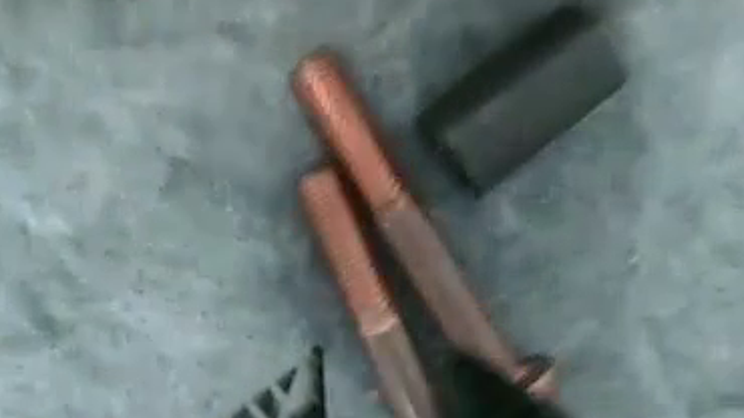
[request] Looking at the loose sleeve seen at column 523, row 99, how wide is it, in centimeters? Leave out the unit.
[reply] 1.7
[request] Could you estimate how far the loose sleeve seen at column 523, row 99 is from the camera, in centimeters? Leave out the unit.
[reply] 14.0
